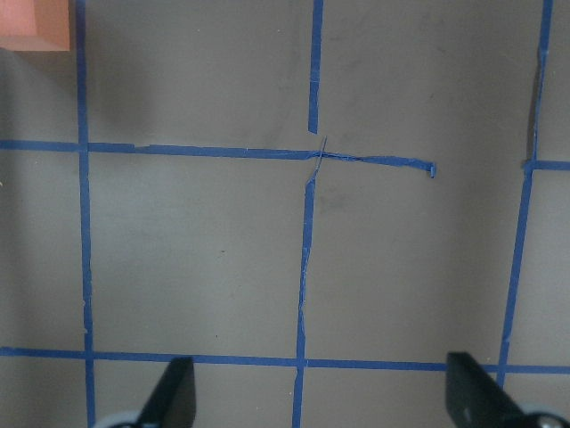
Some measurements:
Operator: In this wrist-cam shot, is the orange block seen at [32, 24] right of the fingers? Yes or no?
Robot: no
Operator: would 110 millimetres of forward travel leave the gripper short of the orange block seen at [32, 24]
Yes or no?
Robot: yes
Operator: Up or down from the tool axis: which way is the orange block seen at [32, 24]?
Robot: up
